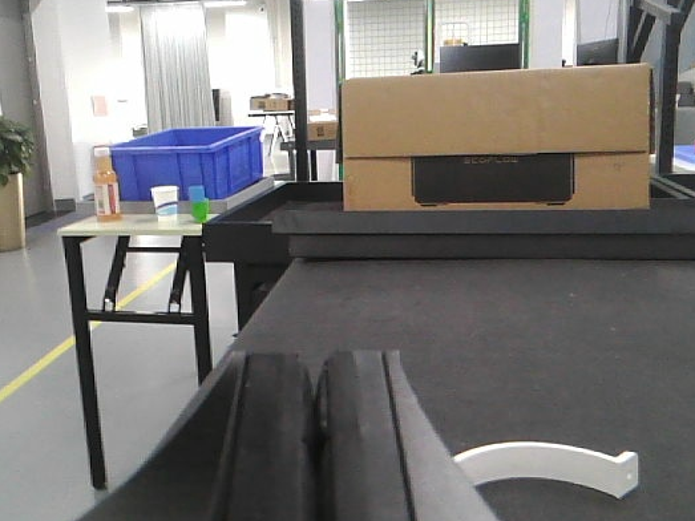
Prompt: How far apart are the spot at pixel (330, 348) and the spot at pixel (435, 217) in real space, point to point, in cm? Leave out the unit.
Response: 41.9

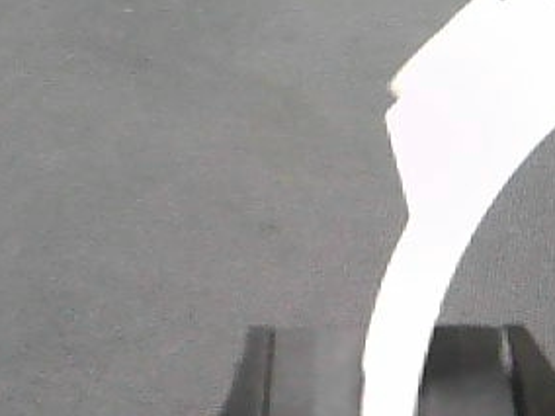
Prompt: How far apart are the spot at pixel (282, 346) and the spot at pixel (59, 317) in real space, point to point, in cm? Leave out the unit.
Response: 47.2

